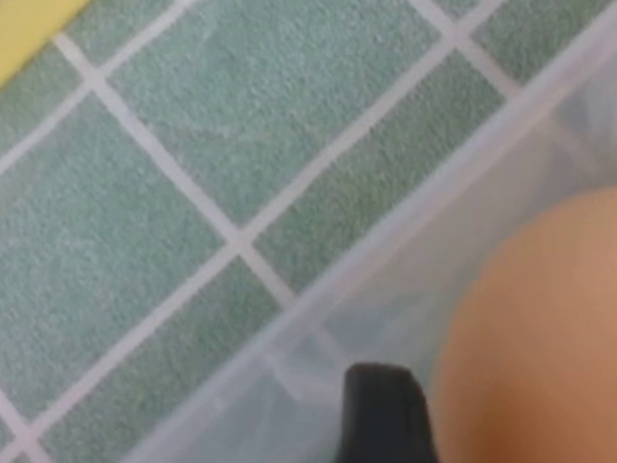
* **nearer to lens (pixel (602, 400) / pixel (89, 328)):** Pixel (602, 400).
* **pixel (14, 97) camera range:** 18 cm.
* **additional distance pixel (27, 254) beyond pixel (505, 279):** 5 cm.
* **range pixel (505, 279) to pixel (198, 298):** 6 cm.
* **lens-to-pixel (198, 298) distance:** 17 cm.
